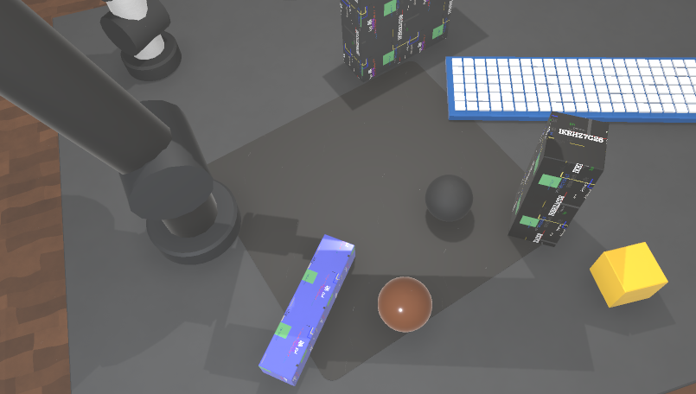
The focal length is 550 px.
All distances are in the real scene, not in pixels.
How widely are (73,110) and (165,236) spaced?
0.948 feet

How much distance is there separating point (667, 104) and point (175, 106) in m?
0.741

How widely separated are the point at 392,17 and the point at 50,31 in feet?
1.723

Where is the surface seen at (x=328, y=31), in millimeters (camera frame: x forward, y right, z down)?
(1010, -36, -302)

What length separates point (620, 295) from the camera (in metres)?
0.689

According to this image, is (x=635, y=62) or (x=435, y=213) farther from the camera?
(x=635, y=62)

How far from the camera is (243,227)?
31.77 inches

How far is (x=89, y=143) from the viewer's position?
1.814ft

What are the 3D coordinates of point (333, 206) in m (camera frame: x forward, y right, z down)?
(0.820, -0.022, 0.014)

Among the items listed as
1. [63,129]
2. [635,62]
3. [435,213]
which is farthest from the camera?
[635,62]

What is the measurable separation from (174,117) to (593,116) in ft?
2.064

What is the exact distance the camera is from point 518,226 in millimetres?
755

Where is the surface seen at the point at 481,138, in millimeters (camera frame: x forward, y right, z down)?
(872, 210, -92)

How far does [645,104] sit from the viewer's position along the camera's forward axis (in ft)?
2.859

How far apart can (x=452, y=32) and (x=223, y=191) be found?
0.507 m

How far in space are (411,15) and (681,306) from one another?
57.1 centimetres

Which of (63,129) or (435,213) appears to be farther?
(435,213)

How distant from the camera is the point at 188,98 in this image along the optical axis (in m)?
0.941

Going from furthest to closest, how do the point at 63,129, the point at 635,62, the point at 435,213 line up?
the point at 635,62 > the point at 435,213 > the point at 63,129

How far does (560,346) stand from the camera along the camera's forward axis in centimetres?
70.1

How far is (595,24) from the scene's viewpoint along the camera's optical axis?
3.253ft

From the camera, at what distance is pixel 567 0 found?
1026mm
